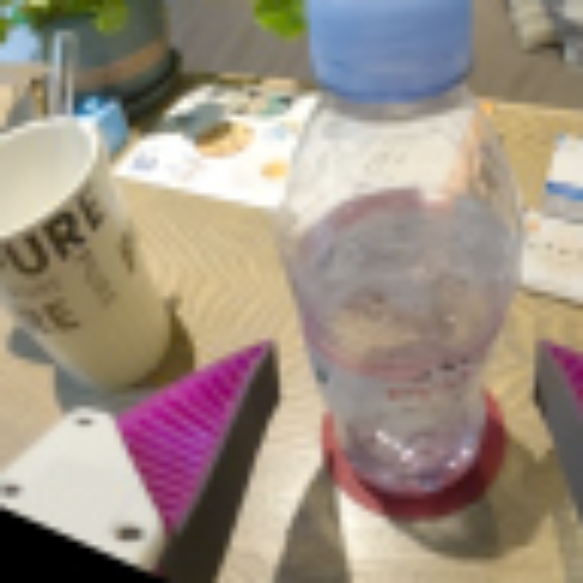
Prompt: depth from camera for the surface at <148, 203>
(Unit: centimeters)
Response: Approx. 40.0 centimeters

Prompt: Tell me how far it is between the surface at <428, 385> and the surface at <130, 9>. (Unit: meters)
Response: Approx. 0.413 meters

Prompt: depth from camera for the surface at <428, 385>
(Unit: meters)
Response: Approx. 0.137 meters

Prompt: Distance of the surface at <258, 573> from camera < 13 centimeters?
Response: No

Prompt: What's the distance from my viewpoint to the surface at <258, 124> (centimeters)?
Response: Approx. 44.6 centimeters

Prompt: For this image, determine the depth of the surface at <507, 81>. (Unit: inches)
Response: Approx. 32.2 inches

